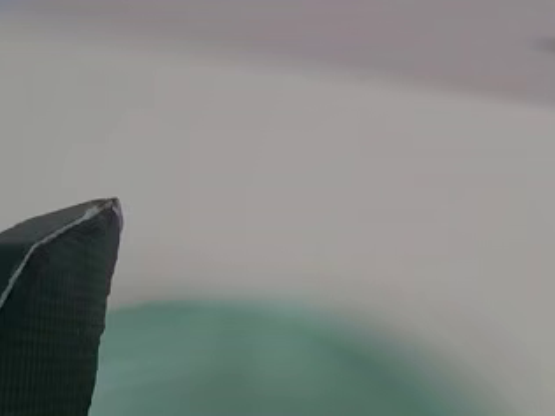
The surface at (241, 327) sits 222 mm from the camera.
The z-distance from the camera to the surface at (4, 279) is 70 mm.
Between the surface at (43, 346) and the surface at (99, 274), the one that lies farther from the camera is the surface at (99, 274).
From where the picture was taken, the surface at (50, 258) is about 79 mm away.
